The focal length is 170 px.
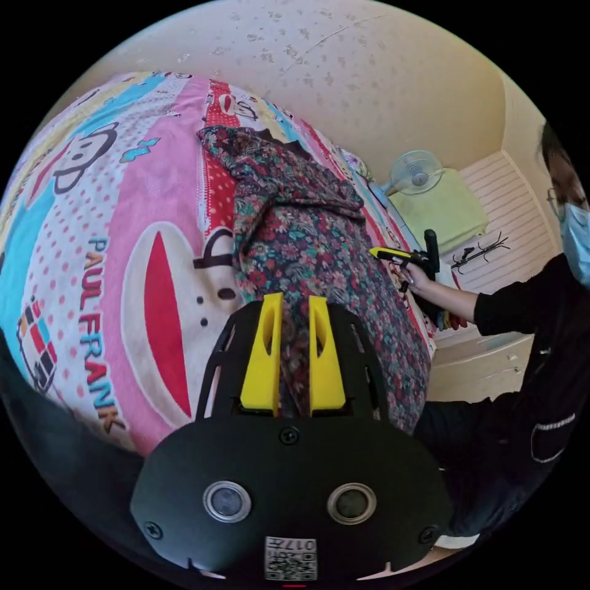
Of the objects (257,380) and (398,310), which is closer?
(257,380)

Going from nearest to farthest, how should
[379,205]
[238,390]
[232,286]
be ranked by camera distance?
[238,390], [232,286], [379,205]

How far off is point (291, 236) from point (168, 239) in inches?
6.27

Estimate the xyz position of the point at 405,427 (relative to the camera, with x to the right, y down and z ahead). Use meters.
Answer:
(0.225, 0.263, 0.260)

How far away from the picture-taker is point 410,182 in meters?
0.973

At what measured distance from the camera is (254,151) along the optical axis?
0.229 m

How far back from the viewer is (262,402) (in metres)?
0.061

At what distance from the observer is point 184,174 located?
0.502ft

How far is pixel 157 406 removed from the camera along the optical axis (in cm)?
9.0

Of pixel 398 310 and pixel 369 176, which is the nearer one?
pixel 398 310

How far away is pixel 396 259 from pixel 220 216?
454mm

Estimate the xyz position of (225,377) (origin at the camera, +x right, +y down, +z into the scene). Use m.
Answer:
(-0.031, 0.034, 0.069)

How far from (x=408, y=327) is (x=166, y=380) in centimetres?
56.5

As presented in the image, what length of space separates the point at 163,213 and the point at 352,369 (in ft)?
0.679

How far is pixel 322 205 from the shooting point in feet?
1.034

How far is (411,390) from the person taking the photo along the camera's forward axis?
32.5cm

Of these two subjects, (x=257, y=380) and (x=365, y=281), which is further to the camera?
(x=365, y=281)

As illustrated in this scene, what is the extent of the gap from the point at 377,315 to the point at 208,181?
367 mm

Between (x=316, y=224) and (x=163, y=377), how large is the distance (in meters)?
0.307

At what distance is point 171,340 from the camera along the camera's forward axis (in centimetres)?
11.5

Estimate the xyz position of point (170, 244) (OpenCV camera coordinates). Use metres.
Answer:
(-0.117, -0.052, 0.130)

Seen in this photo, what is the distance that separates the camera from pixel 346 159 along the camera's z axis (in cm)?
90.9

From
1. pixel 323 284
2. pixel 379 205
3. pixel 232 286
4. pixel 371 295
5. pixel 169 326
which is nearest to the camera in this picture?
pixel 169 326
